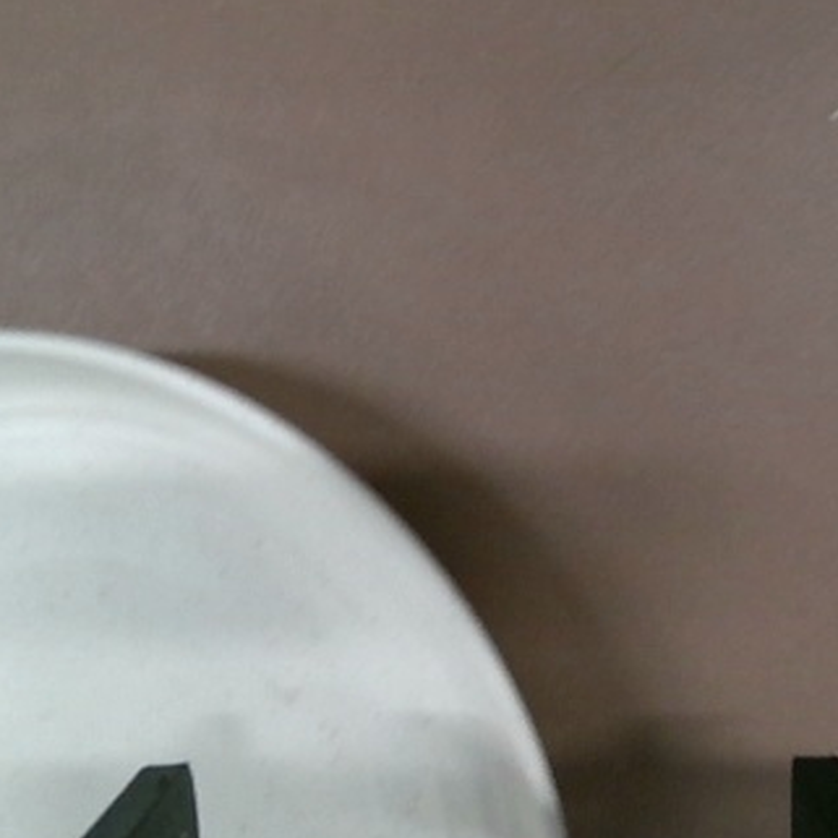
In the gripper's frame, the plate at pixel x=63, y=643 sits relative to its pointing line, up or down, at 13 millimetres up.
Relative to the gripper, the plate at pixel x=63, y=643 is on the left.
The fingertips would come level with the plate at pixel x=63, y=643 after a forward move of 28 millimetres.
